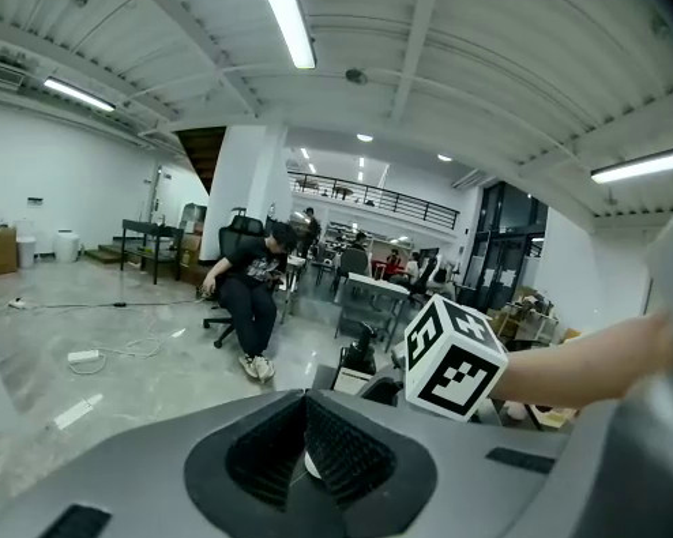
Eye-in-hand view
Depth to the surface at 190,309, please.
Roughly 1941 mm
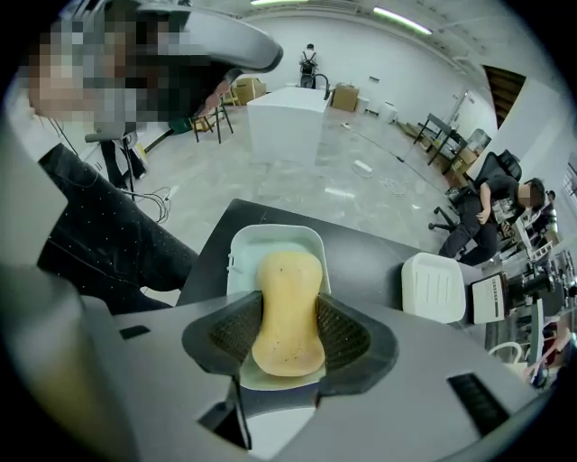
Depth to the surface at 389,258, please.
Roughly 139 mm
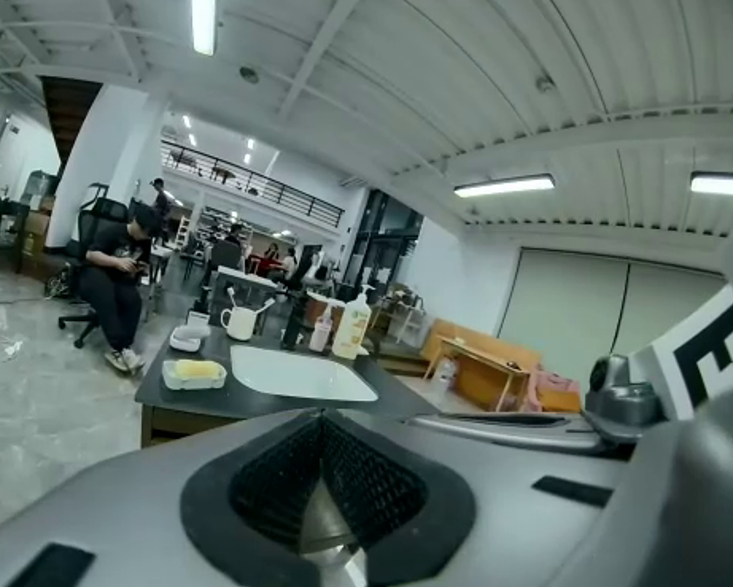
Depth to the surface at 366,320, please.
Roughly 973 mm
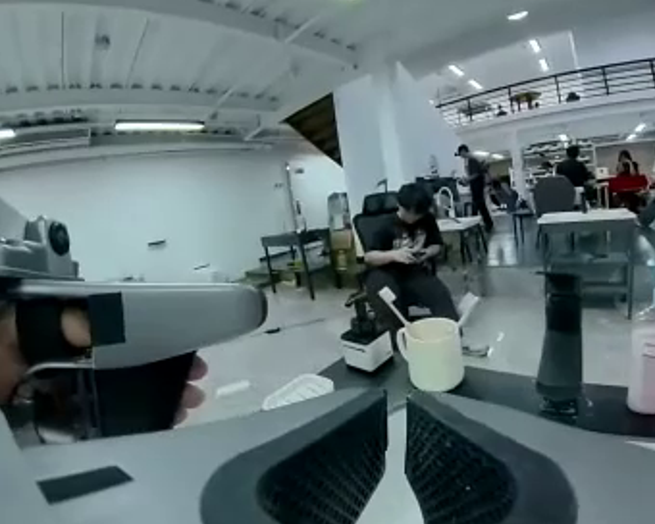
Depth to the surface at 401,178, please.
Roughly 2898 mm
